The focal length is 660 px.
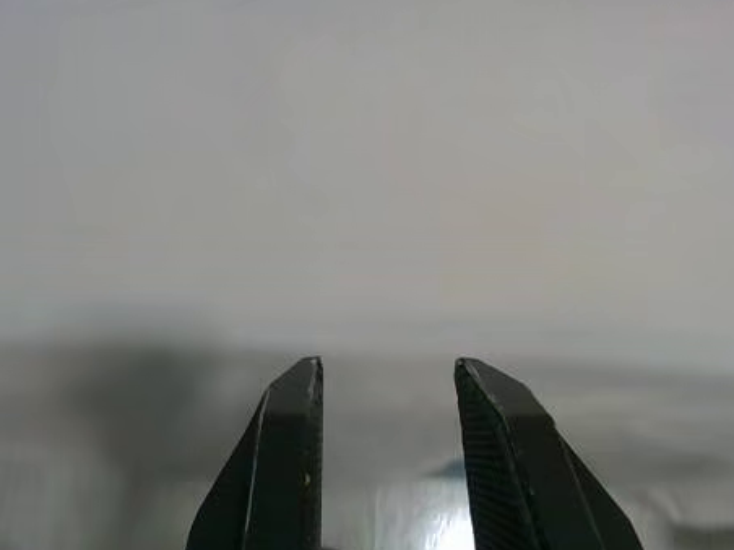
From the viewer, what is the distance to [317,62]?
0.307 metres

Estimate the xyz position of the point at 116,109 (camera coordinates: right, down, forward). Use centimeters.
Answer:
(-11.8, -7.8, 30.3)

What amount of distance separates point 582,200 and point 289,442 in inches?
9.12

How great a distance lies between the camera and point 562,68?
30.3 cm

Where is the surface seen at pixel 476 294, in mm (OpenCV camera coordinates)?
(45, 8, 272)

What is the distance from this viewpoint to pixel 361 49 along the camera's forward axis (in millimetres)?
308

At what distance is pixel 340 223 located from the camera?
281 millimetres

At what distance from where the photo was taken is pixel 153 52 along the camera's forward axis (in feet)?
1.029

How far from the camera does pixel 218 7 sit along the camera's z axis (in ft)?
1.053

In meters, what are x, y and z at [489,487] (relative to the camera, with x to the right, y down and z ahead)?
(0.016, 0.029, 0.088)

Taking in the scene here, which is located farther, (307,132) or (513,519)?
(307,132)

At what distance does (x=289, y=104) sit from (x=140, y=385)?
5.57 inches

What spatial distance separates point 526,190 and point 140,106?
181 millimetres

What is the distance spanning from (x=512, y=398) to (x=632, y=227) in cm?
21.3

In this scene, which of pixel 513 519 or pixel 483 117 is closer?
pixel 513 519

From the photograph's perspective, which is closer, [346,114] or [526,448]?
[526,448]

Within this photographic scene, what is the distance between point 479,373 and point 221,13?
0.275 meters

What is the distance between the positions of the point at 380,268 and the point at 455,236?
35mm

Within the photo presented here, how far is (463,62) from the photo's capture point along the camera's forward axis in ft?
0.999

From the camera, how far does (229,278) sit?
274 millimetres

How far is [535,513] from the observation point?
0.074 m
